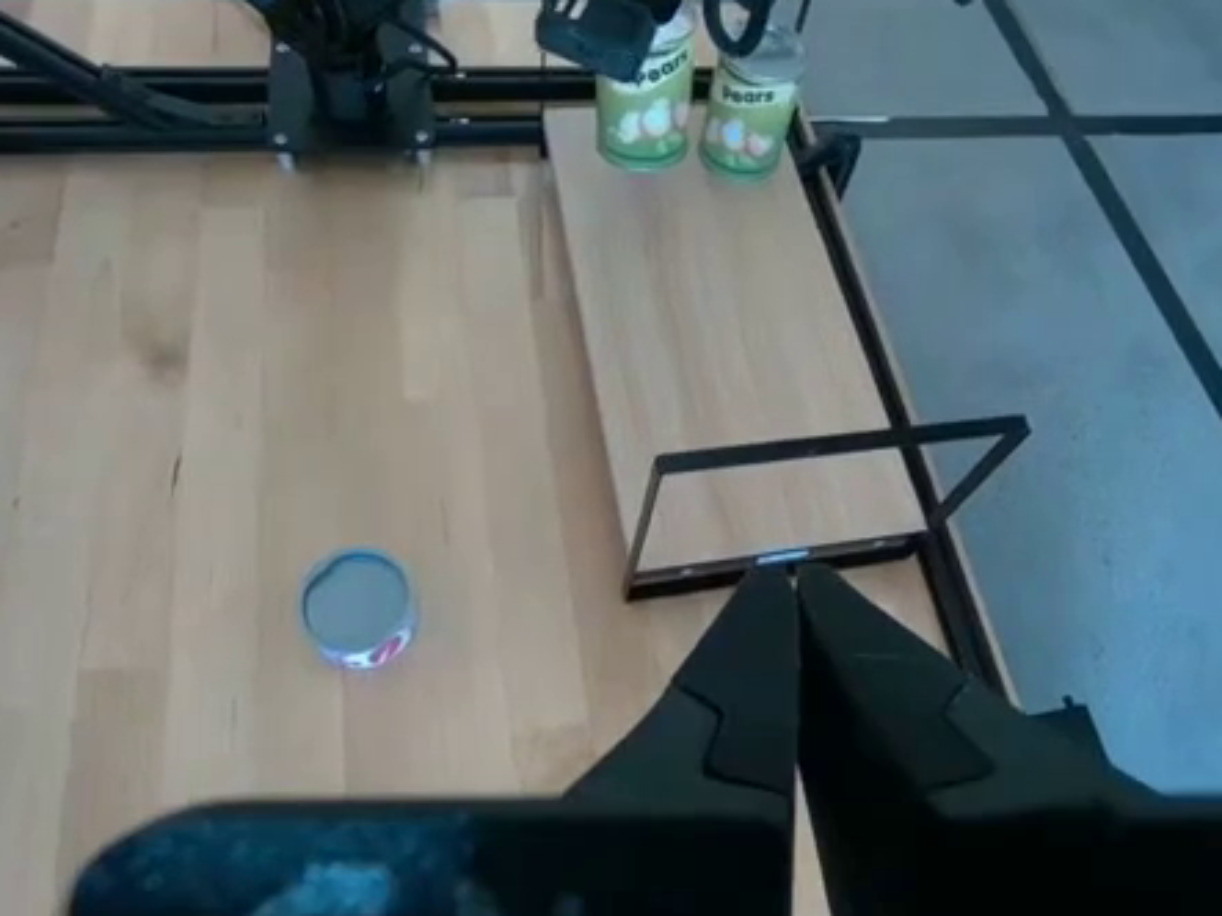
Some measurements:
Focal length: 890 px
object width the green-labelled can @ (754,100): 6.2 centimeters
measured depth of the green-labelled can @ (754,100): 65.0 centimeters
